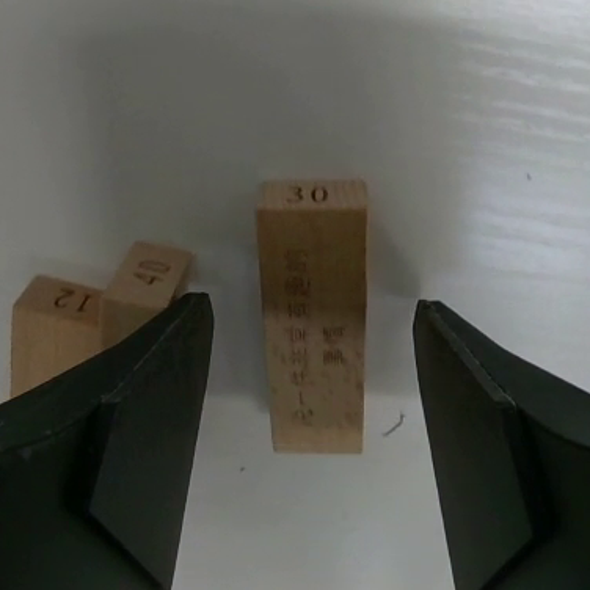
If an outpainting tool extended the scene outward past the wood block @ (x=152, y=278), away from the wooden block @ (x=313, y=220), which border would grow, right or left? left
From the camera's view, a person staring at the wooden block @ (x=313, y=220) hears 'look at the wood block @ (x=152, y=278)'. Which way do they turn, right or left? left
